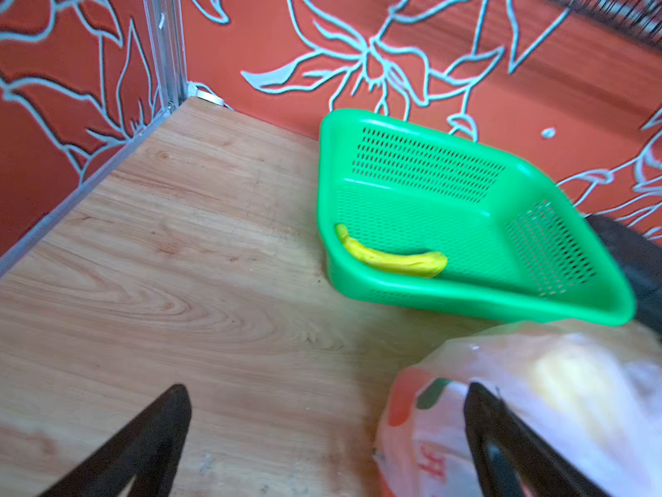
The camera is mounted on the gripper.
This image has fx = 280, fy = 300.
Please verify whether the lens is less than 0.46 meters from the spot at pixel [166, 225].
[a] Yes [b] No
a
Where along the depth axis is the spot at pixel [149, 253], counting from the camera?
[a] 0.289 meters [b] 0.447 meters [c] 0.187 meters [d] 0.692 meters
a
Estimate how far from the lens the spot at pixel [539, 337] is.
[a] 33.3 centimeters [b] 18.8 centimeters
b
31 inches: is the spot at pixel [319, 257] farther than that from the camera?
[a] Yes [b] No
b
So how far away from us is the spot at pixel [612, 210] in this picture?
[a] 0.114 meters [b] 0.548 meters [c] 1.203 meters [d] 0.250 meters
b
